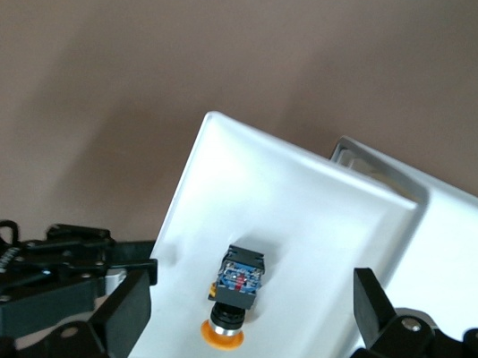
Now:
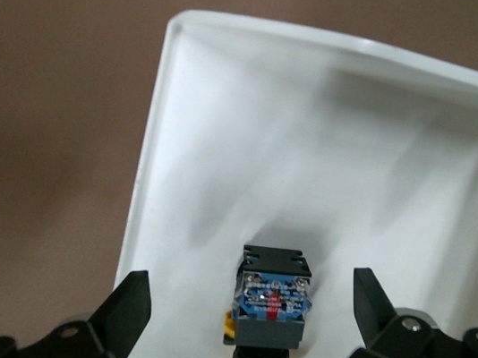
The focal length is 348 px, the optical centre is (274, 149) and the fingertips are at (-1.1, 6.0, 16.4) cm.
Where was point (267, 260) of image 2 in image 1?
[241, 256]
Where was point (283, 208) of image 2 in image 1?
[256, 227]
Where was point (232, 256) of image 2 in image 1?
[221, 250]
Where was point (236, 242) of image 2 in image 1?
[225, 242]
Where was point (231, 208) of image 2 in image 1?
[225, 222]
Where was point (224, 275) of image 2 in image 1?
[215, 260]
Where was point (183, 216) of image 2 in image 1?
[196, 222]
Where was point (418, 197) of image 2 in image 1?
[342, 233]
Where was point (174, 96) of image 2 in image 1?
[205, 151]
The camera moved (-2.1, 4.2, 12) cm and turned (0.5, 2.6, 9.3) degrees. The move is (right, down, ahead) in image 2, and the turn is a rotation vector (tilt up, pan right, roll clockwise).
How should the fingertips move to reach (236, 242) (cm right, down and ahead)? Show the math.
Match in image 1: (225, 242)
Lens distortion: small, but there's too little parallax to triangulate reliably
Depth ≈ 19.3 cm
Right of the camera = (x − centre x) × depth ÷ focal length = (236 − 274) × 19.3 ÷ 348 = -2.1 cm
Down from the camera = (y − centre y) × depth ÷ focal length = (242 − 149) × 19.3 ÷ 348 = 5.2 cm
From the fingertips = (right, down, depth) − fingertips = (-2.1, 5.2, 19.3) − (-1.1, 6.0, 16.4) = (-1.0, -0.8, 2.9) cm
Between the fingers? no
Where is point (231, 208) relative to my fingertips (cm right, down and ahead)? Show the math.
Match in image 1: (225, 222)
Lens distortion: small, but there's too little parallax to triangulate reliably
Depth ≈ 19.0 cm
Right of the camera = (x − centre x) × depth ÷ focal length = (231 − 274) × 19.0 ÷ 348 = -2.3 cm
Down from the camera = (y − centre y) × depth ÷ focal length = (208 − 149) × 19.0 ÷ 348 = 3.2 cm
From the fingertips = (right, down, depth) − fingertips = (-2.3, 3.2, 19.0) − (-1.1, 6.0, 16.4) = (-1.2, -2.8, 2.6) cm
Between the fingers? no
